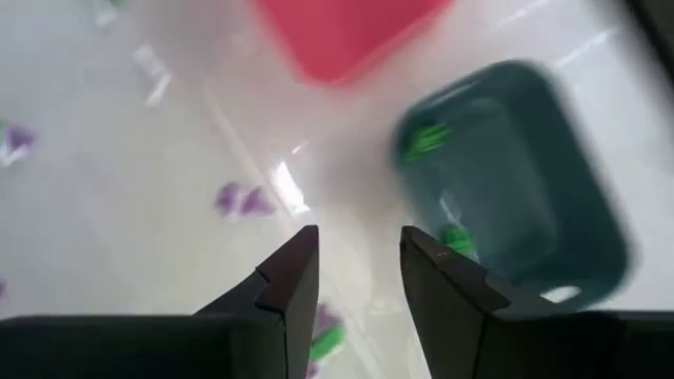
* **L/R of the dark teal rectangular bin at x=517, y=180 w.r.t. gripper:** right
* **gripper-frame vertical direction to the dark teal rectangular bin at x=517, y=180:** down
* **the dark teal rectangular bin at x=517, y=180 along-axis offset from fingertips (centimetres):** 14.1
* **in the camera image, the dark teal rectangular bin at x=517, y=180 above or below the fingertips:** above
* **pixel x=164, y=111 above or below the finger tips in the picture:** above
